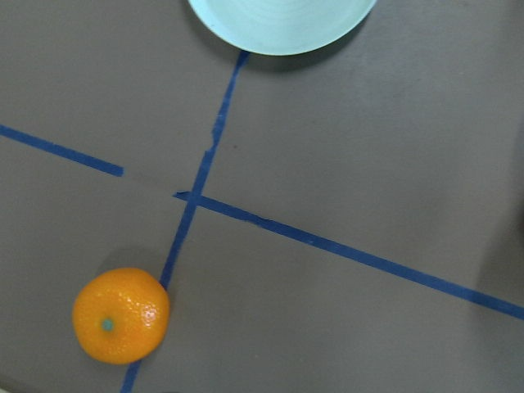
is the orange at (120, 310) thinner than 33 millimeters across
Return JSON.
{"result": false}

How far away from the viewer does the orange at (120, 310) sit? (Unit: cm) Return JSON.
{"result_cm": 30.1}

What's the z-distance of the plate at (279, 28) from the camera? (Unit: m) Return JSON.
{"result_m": 0.326}

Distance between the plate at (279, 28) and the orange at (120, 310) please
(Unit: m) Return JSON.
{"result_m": 0.269}

